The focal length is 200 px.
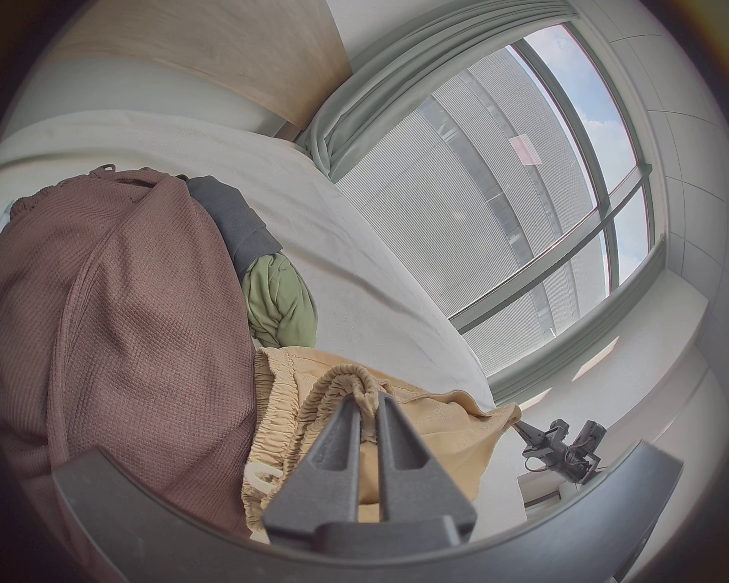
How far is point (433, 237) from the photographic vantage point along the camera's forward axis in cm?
118.3

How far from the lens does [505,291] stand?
1.236 meters

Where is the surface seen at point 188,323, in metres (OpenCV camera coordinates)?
(-0.124, 0.023, 0.109)

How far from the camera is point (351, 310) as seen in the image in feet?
1.220

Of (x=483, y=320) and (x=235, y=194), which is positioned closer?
(x=235, y=194)

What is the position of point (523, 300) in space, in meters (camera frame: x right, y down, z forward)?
(1.187, 0.063, 1.219)

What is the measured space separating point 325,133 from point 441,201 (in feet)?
2.453

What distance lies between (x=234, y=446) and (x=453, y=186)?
4.373 feet

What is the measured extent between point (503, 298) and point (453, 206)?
2.428 ft

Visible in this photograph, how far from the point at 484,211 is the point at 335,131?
97.4 cm

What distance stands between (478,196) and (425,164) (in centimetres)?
37.9

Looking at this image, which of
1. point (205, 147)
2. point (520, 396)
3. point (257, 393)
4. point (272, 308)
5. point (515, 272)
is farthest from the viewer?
point (520, 396)

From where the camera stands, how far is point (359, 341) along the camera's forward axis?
33.5 centimetres

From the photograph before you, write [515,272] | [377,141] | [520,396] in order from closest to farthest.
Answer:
[377,141] < [515,272] < [520,396]

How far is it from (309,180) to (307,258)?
1.560ft

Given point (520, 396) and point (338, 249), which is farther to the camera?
point (520, 396)

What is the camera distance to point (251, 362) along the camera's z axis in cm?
14.9

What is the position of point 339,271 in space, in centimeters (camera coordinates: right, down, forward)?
(-5.3, -4.5, 41.8)

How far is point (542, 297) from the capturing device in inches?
46.64

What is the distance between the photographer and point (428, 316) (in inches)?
33.52

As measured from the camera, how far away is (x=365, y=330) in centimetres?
37.1

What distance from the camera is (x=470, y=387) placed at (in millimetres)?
728
